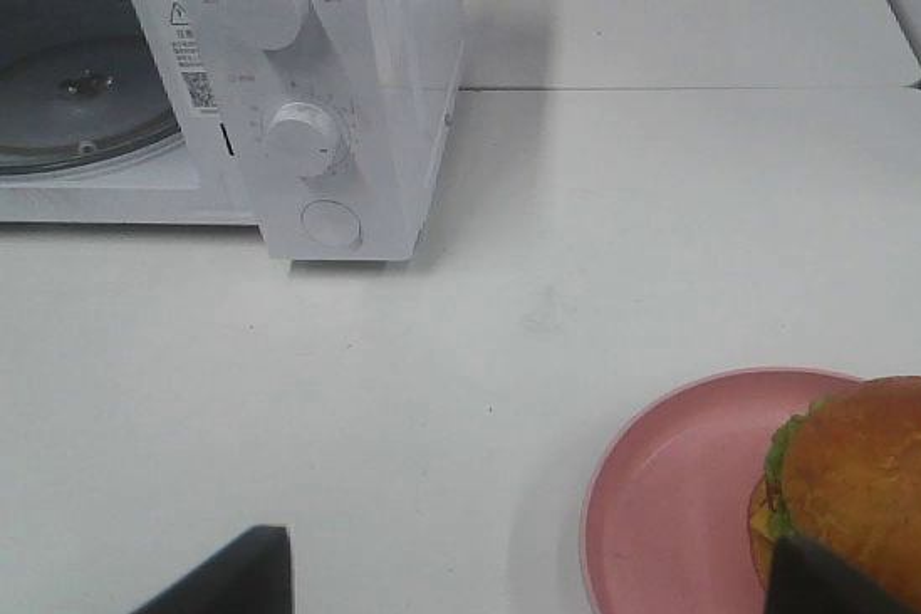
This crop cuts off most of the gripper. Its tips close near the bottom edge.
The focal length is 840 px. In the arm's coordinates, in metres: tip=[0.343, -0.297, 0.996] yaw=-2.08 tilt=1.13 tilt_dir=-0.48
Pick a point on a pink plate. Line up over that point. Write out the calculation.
Pink plate: at (676, 596)
Going straight down, the gripper lands: below the picture
Gap right in the picture: about 0.052 m
Gap up in the picture: about 0.128 m
Picture right, in the arm's axes = (cos(yaw), sin(yaw)) = (cos(-2.08), sin(-2.08)) = (-0.487, -0.873)
Picture up, in the arm's axes = (-sin(yaw), cos(yaw)) = (0.873, -0.487)
Move = gap right * picture right + gap up * picture up = 0.052 * (-0.487, -0.873) + 0.128 * (0.873, -0.487) = (0.086, -0.108) m
Goal = tip + move = (0.343, -0.297) + (0.086, -0.108) = (0.429, -0.405) m
Distance to move = sqrt(0.086^2 + (-0.108)^2) = 0.138 m
Lined up already (within 0.02 m)? 0.138 >= 0.02, so no
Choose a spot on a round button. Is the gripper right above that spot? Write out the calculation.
Round button: at (329, 222)
Going straight down, the gripper lands: below the picture
Gap right in the picture: about -0.129 m
Gap up in the picture: about 0.352 m
Picture right, in the arm's axes = (cos(yaw), sin(yaw)) = (cos(-2.08), sin(-2.08)) = (-0.487, -0.873)
Picture up, in the arm's axes = (-sin(yaw), cos(yaw)) = (0.873, -0.487)
Move = gap right * picture right + gap up * picture up = -0.129 * (-0.487, -0.873) + 0.352 * (0.873, -0.487) = (0.370, -0.059) m
Goal = tip + move = (0.343, -0.297) + (0.370, -0.059) = (0.713, -0.356) m
Distance to move = sqrt(0.370^2 + (-0.059)^2) = 0.375 m
Lined up (within 0.02 m)? 0.375 >= 0.02, so no
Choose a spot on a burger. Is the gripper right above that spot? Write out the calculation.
Burger: at (908, 473)
Going straight down, the gripper lands: below the picture
Gap right in the picture: about 0.131 m
Gap up in the picture: about 0.126 m
Picture right, in the arm's axes = (cos(yaw), sin(yaw)) = (cos(-2.08), sin(-2.08)) = (-0.487, -0.873)
Picture up, in the arm's axes = (-sin(yaw), cos(yaw)) = (0.873, -0.487)
Move = gap right * picture right + gap up * picture up = 0.131 * (-0.487, -0.873) + 0.126 * (0.873, -0.487) = (0.046, -0.176) m
Goal = tip + move = (0.343, -0.297) + (0.046, -0.176) = (0.389, -0.473) m
Distance to move = sqrt(0.046^2 + (-0.176)^2) = 0.182 m
Lined up (within 0.02 m)? 0.182 >= 0.02, so no
